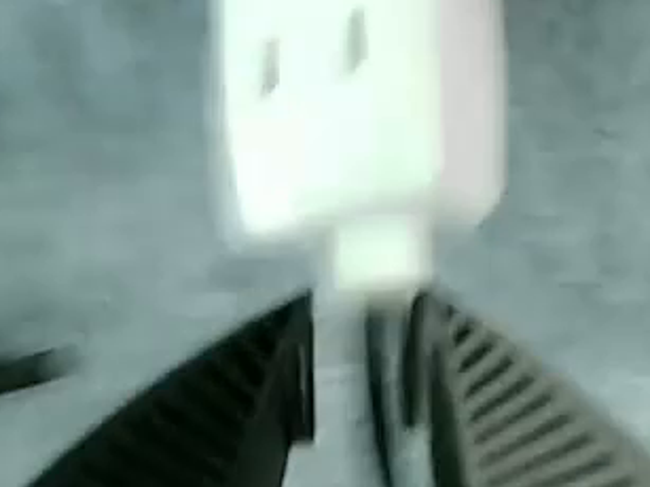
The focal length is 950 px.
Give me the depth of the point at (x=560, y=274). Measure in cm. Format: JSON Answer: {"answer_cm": 18.3}
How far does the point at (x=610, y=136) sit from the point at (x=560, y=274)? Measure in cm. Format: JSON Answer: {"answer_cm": 3.2}
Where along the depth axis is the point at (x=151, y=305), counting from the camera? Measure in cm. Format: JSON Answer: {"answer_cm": 16.9}
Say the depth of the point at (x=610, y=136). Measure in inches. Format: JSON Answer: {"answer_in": 6.4}
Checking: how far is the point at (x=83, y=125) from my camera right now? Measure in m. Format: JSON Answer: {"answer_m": 0.143}
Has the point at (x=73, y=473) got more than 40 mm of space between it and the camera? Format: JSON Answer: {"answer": true}
